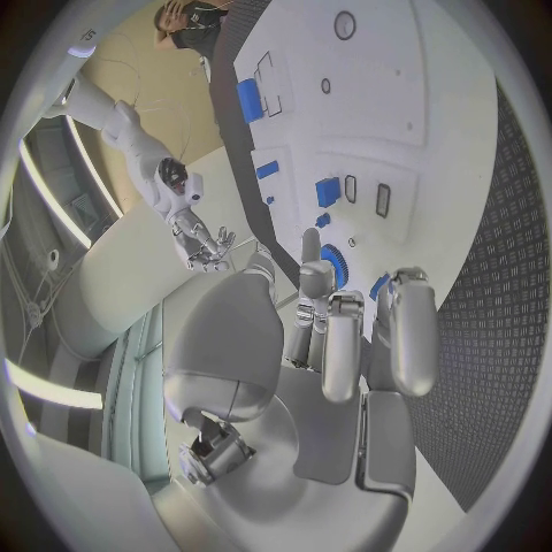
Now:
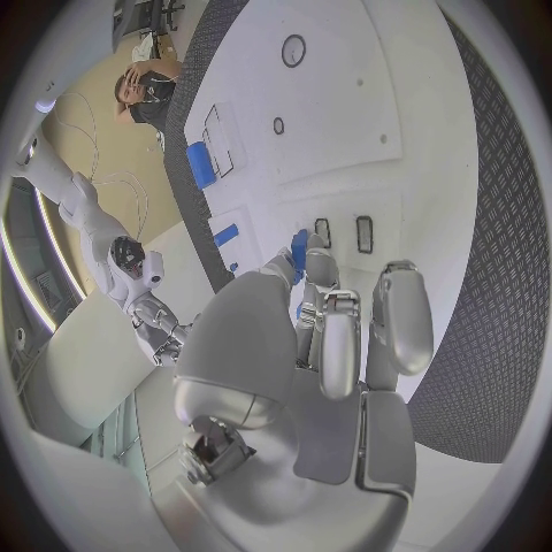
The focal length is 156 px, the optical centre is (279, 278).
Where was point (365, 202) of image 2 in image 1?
[387, 174]
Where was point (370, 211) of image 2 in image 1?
[390, 182]
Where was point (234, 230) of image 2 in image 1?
[274, 166]
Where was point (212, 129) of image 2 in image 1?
[264, 72]
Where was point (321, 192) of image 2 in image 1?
[354, 153]
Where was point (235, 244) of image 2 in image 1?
[274, 179]
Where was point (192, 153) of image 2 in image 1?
[242, 88]
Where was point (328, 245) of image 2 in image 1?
[353, 200]
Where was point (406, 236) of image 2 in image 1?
[417, 214]
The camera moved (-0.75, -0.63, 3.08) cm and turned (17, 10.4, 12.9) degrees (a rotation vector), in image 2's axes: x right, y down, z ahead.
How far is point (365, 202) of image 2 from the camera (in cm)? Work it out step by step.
Match in image 1: (387, 174)
Lens distortion: too large to triangulate
Depth by eye ≈ 9.2 cm
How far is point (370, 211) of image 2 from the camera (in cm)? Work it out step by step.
Match in image 1: (390, 182)
Lens distortion: too large to triangulate
Depth by eye ≈ 9.2 cm
